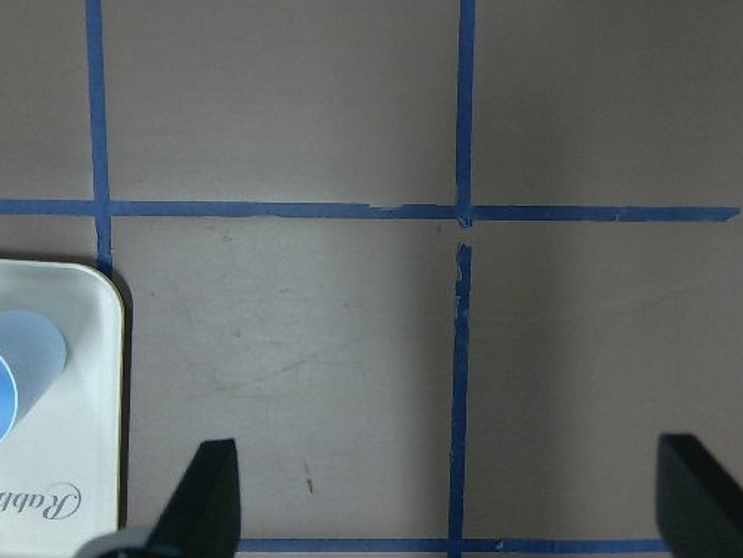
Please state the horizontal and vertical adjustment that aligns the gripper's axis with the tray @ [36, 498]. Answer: 26.1 centimetres left and 18.1 centimetres down.
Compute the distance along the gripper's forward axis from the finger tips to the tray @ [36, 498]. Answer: 29.6 centimetres.
